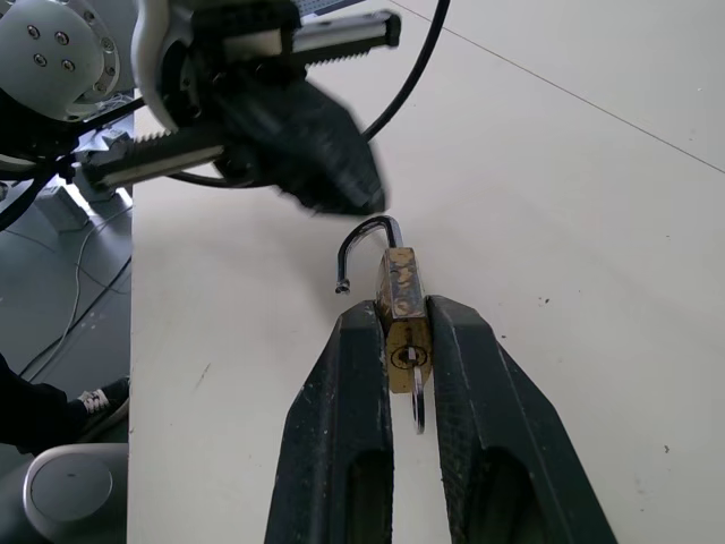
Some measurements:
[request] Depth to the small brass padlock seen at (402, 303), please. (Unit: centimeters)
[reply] 9.5 cm
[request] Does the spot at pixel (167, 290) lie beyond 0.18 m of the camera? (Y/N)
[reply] Y
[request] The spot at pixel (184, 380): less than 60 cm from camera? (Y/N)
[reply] Y
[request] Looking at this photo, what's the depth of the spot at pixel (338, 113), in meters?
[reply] 0.145 m
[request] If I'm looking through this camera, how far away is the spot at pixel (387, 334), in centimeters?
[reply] 9.4 cm
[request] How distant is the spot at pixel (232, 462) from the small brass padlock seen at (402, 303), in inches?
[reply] 6.4 in
